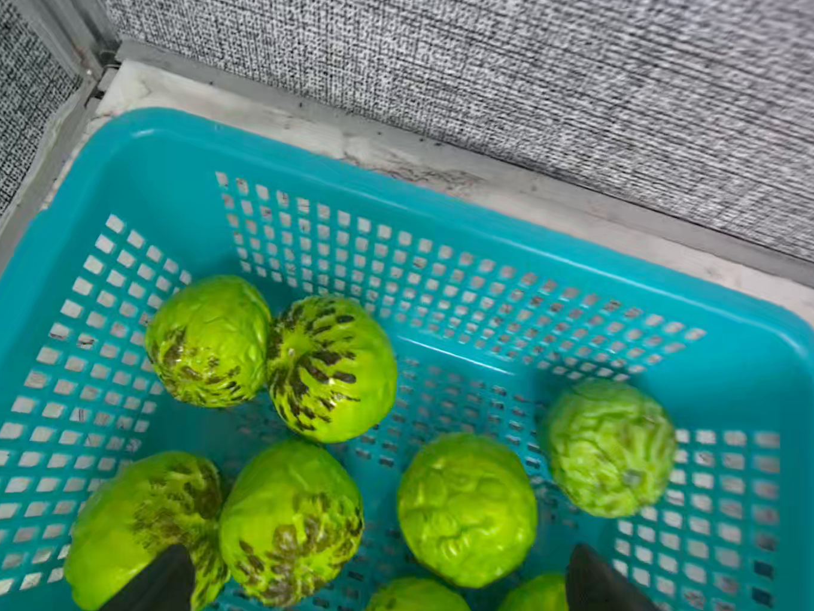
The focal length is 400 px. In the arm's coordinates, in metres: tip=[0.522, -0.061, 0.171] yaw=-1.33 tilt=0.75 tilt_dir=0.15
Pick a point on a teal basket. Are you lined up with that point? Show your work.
Teal basket: at (157, 150)
Going straight down, the gripper lands at: (353, 508)
Error right in the picture ≈ -0.095 m
Error up in the picture ≈ 0.152 m
Picture right, in the arm's axes = (cos(yaw), sin(yaw)) = (cos(-1.33), sin(-1.33)) = (0.238, -0.971)
Picture up, in the arm's axes = (-sin(yaw), cos(yaw)) = (0.971, 0.238)
Move = error right × picture right + error up × picture up = -0.095 × (0.238, -0.971) + 0.152 × (0.971, 0.238) = (0.125, 0.128) m
Goal = tip + move = (0.522, -0.061) + (0.125, 0.128) = (0.647, 0.067) m
Distance to move = √(0.125² + 0.128²) = 0.179 m
Lined up (within 0.02 m)? 0.179 ≥ 0.02, so no
